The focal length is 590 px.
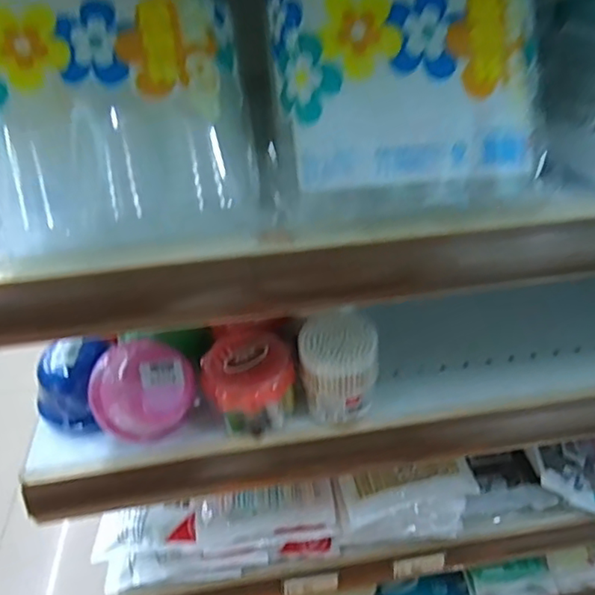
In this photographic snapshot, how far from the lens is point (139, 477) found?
1.775 feet

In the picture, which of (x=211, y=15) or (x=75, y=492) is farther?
(x=75, y=492)

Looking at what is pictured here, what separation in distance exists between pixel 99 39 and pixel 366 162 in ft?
0.54

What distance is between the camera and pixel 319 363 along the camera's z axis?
1.523 feet

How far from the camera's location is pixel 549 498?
64.9 cm

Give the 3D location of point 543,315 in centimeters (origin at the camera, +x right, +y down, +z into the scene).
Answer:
(23.1, 1.7, 52.7)

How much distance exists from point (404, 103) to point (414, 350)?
0.871ft

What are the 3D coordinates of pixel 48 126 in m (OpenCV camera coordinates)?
(-0.137, -0.096, 0.349)

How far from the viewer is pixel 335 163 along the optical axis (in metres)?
0.34

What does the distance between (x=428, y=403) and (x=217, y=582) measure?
0.32m

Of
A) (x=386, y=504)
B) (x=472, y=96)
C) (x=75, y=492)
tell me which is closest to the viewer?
(x=472, y=96)

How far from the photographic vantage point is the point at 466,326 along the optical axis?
537 millimetres

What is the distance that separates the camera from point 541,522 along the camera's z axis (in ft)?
2.16

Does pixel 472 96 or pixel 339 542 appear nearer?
pixel 472 96

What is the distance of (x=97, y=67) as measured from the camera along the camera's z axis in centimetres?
34.3

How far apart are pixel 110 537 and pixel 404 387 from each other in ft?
1.12

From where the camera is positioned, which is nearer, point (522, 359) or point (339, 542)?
point (522, 359)

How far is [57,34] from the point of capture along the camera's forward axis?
34.5 centimetres

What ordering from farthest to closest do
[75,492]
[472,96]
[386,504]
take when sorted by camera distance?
1. [386,504]
2. [75,492]
3. [472,96]

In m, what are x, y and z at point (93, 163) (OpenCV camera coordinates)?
(-0.115, -0.077, 0.354)

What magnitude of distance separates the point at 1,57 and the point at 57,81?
0.102ft

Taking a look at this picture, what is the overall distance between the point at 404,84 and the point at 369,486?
424mm

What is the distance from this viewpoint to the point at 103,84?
34.5cm
